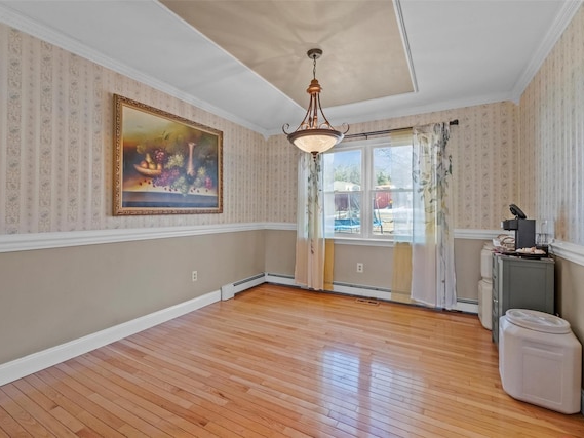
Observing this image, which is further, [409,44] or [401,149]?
[401,149]

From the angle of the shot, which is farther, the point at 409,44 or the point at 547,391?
the point at 409,44

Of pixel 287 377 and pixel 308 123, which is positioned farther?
pixel 308 123

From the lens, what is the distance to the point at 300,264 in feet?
14.6

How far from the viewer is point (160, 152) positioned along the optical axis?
3.09m

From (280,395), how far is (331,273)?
245cm

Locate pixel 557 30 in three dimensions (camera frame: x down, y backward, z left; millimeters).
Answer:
(-1360, -2201, -1911)

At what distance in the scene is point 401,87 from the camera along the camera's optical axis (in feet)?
10.6

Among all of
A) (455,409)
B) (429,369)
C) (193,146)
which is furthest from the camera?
(193,146)

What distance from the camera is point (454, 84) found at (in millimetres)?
3168

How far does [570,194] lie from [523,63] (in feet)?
4.57

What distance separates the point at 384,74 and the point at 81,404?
3602 millimetres

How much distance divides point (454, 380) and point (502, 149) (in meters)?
2.56

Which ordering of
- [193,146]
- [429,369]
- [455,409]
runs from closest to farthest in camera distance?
[455,409], [429,369], [193,146]

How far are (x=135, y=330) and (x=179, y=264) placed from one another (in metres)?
0.80

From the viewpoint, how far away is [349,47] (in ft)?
8.12

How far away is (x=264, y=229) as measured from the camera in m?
4.88

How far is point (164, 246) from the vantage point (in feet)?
10.5

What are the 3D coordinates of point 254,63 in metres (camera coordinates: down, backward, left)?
(-1.42, -2.70, 0.35)

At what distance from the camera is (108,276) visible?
105 inches

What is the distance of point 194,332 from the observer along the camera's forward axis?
291 centimetres

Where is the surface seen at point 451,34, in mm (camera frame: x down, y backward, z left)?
(-1415, -2318, -1215)

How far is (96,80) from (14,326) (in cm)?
206
